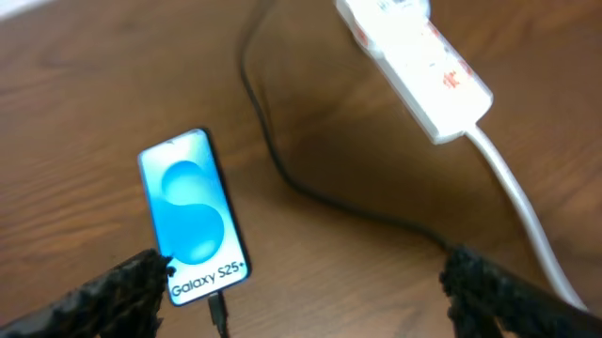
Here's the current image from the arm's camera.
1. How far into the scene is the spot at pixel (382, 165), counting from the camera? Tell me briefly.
Depth: 29.0 cm.
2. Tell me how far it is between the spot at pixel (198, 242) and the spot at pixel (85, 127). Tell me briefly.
They're about 19.9 cm apart.
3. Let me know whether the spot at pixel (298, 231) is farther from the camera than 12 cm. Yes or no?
Yes.
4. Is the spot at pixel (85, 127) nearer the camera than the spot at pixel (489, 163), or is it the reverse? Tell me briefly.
I'd say the spot at pixel (489, 163).
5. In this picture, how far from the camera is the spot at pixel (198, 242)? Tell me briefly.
I'd say 27.7 cm.
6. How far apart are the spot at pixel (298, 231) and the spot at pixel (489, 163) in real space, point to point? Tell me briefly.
Looks like 18.7 cm.
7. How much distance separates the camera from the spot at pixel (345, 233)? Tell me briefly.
I'd say 27.3 cm.
